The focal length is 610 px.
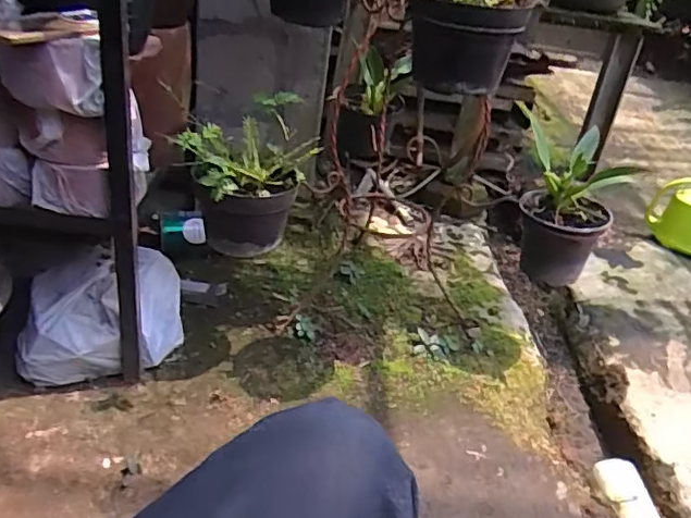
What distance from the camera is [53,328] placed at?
3.270 feet

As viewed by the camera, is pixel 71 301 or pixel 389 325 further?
pixel 389 325

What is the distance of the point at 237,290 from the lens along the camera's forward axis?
1308mm

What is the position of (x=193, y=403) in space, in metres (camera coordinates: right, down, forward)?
(-0.259, 0.245, 1.039)

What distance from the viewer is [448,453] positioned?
1.021 m

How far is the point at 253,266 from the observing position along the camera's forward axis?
1.388 metres

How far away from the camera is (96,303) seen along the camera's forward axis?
1.021 m

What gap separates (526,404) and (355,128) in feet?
2.459

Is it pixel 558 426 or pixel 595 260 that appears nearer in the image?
pixel 558 426

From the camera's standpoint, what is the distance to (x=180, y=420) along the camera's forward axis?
39.81 inches

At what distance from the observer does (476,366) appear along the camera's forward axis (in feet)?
3.998

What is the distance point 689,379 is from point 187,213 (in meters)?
1.128

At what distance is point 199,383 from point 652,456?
2.660ft

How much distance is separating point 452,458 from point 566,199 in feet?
1.729

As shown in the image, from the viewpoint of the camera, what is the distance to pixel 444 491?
0.960 meters

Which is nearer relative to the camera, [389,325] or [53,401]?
[53,401]

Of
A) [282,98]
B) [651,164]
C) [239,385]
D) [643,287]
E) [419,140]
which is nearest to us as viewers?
[282,98]

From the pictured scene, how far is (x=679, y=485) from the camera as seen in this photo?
3.367 feet

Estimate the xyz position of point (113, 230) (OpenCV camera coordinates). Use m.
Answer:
(-0.339, -0.042, 0.893)

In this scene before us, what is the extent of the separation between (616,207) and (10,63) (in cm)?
173.9

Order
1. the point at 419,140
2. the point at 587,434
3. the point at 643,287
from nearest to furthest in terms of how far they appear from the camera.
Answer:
1. the point at 587,434
2. the point at 643,287
3. the point at 419,140

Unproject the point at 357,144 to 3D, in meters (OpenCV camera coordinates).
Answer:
(0.030, -0.293, 1.557)

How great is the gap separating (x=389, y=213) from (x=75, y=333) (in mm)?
945
